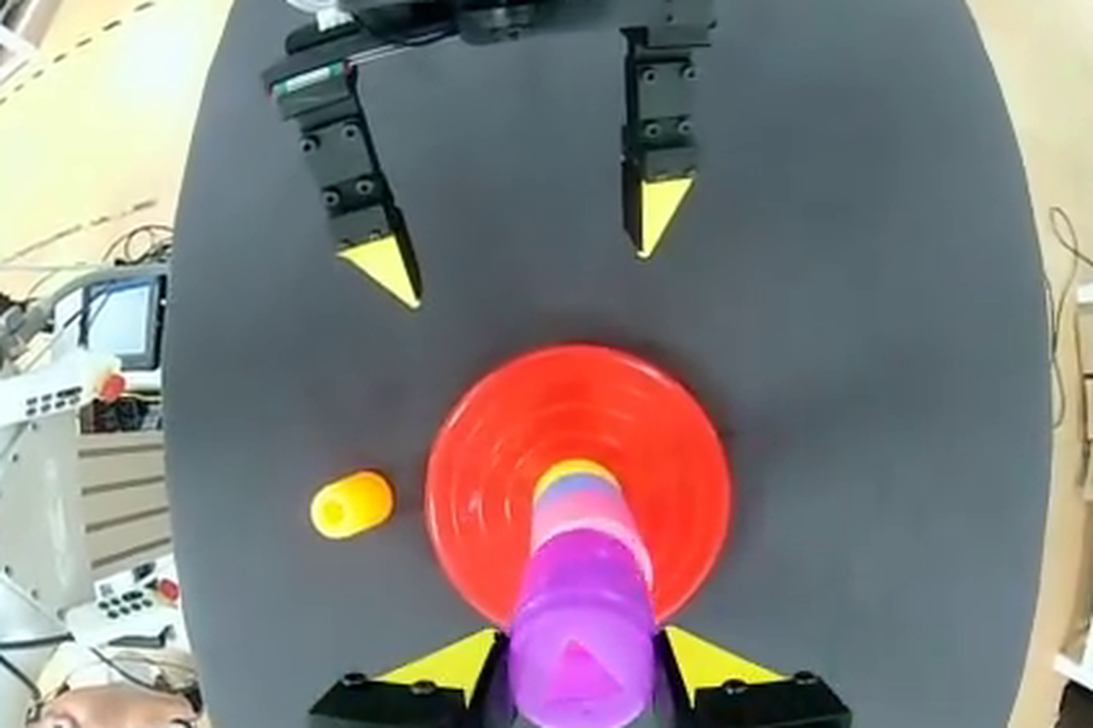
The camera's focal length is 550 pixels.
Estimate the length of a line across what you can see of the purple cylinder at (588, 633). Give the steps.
Real size ~ 2.9 cm
Edges: (511, 633), (653, 633)
Size in the image = 653 - 511 = 142 px
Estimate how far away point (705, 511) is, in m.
0.29
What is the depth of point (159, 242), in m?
1.03
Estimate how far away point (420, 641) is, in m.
0.32
